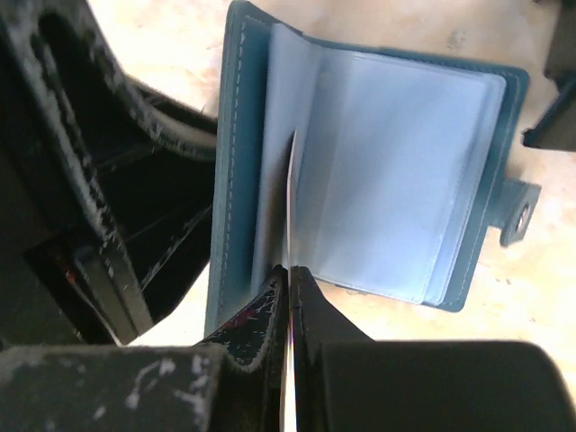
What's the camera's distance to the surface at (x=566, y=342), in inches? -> It's 6.7 inches away.
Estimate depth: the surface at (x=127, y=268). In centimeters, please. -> Roughly 9.3 centimeters.
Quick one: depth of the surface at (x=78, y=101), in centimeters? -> It's roughly 6.9 centimeters from the lens.
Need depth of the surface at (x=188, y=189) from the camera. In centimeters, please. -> Roughly 11.6 centimeters from the viewpoint.
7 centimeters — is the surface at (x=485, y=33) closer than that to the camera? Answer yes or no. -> No
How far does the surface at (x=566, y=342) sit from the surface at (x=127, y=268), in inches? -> roughly 7.4 inches
